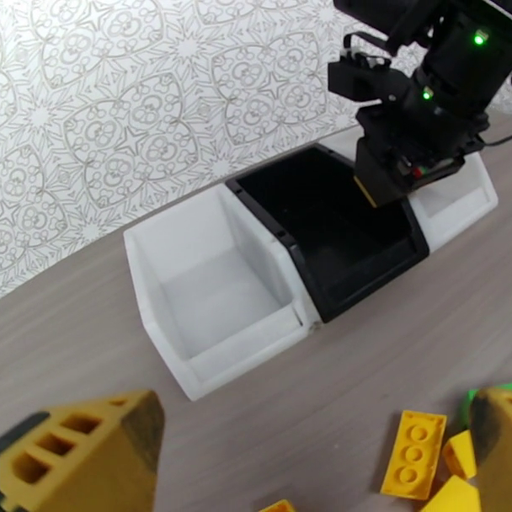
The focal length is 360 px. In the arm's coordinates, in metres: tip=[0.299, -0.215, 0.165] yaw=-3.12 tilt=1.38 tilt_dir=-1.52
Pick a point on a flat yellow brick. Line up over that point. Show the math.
Flat yellow brick: at (413, 453)
Where the gripper would land: (340, 500)
Offset right in the picture ≈ 0.051 m
Offset up in the picture ≈ 0.027 m
Picture right, in the arm's axes = (cos(yaw), sin(yaw)) = (cos(-3.12), sin(-3.12)) = (-1.000, -0.022)
Picture up, in the arm's axes = (-sin(yaw), cos(yaw)) = (0.022, -1.000)
Move = offset right * picture right + offset up * picture up = 0.051 * (-1.000, -0.022) + 0.027 * (0.022, -1.000) = (-0.050, -0.028) m
New position = tip + move = (0.299, -0.215) + (-0.050, -0.028) = (0.249, -0.243) m
Distance to move = sqrt((-0.050)^2 + (-0.028)^2) = 0.057 m
Lined up before moving (within 0.02 m)? 0.057 >= 0.02, so no
